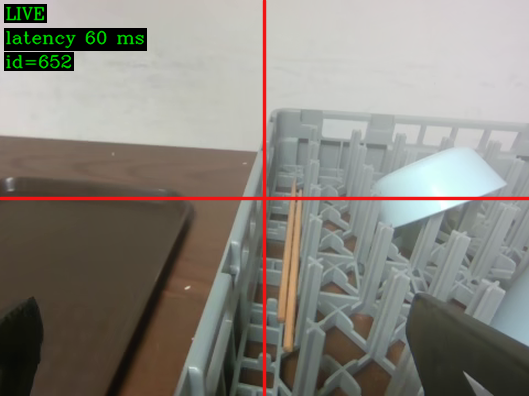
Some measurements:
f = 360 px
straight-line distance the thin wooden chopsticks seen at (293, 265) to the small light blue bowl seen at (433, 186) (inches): 5.4
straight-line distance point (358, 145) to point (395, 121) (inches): 2.9
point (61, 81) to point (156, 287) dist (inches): 17.9
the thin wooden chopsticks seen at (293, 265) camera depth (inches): 13.2
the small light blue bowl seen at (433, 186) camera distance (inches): 12.5
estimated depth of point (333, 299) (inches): 12.3
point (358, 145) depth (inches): 16.8
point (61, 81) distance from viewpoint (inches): 22.8
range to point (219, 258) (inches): 14.7
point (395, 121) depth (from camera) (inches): 18.2
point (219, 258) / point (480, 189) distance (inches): 9.5
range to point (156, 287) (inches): 13.0
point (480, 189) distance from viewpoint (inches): 12.2
